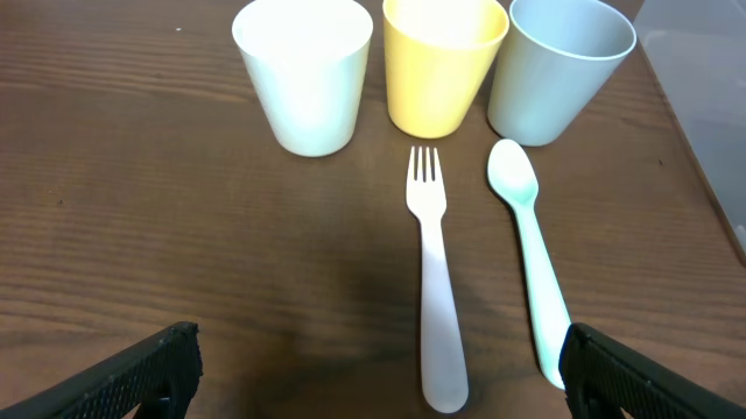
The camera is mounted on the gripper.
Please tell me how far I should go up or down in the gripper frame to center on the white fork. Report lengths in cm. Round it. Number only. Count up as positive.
-8
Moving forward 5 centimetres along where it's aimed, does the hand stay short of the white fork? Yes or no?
yes
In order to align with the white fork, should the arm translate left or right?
right
